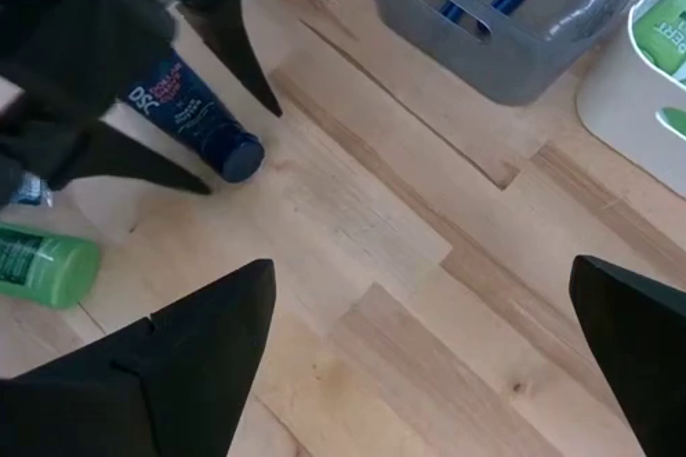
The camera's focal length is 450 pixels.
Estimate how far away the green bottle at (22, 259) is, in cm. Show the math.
Real size ≈ 3.4 cm
Opposite edges: (15, 296), (28, 229)
Size in pixels = √((28 - 15)² + (296 - 229)²) = 68 px
Depth = focal length · real size / size in pixels = 450 · 3.4 / 68 = 22.5 cm
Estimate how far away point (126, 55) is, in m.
0.14
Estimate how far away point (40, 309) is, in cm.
24.8
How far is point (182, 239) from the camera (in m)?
0.26
